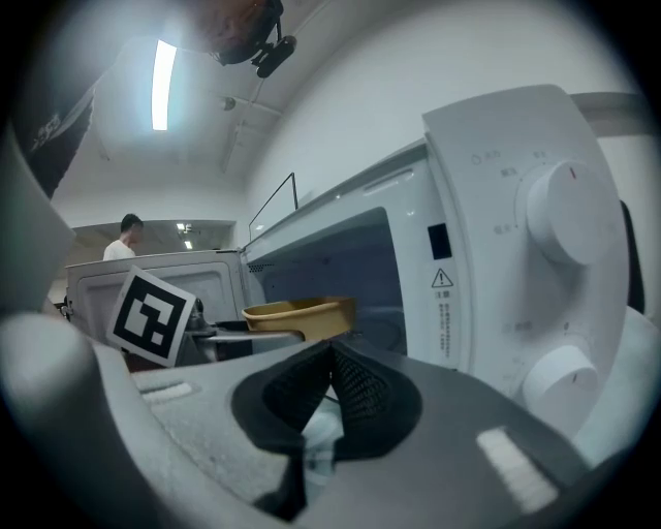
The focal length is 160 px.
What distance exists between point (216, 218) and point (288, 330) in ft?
10.383

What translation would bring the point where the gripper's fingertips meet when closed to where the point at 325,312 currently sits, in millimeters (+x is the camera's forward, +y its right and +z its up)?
(62, 2, -3)

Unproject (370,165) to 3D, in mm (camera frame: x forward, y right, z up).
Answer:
(814, 234, 568)

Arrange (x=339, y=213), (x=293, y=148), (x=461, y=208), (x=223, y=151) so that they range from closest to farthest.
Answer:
(x=461, y=208) → (x=339, y=213) → (x=293, y=148) → (x=223, y=151)

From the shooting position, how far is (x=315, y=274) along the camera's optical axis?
0.469m

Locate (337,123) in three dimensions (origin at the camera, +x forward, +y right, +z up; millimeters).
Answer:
(954, 52, 1061)

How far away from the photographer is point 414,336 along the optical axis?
0.105m

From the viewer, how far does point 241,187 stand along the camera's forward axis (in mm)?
2729

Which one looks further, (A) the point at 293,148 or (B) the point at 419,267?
(A) the point at 293,148

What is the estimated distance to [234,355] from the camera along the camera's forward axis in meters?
0.121

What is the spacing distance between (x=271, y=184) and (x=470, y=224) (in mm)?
2170

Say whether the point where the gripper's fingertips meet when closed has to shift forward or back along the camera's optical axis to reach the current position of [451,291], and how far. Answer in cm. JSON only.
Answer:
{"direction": "back", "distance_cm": 1.9}

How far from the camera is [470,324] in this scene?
75 mm

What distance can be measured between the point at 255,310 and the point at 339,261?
298 mm

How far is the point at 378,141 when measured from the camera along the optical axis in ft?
2.467

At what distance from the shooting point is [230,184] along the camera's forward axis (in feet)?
8.512

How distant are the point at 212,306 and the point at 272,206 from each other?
1.367m

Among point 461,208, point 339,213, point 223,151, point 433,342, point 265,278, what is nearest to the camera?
point 461,208

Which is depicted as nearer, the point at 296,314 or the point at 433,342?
the point at 433,342

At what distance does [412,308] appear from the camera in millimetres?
105

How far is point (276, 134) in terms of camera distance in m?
1.697

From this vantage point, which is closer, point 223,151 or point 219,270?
point 219,270

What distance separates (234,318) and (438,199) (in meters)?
0.357

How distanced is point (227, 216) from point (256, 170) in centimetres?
100.6

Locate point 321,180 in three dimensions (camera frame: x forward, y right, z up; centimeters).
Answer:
(112.8, -6.7, 64.0)

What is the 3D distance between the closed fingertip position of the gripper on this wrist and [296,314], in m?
0.061

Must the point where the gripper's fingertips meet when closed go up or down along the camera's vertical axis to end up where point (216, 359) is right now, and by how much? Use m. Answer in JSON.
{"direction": "down", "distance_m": 0.037}
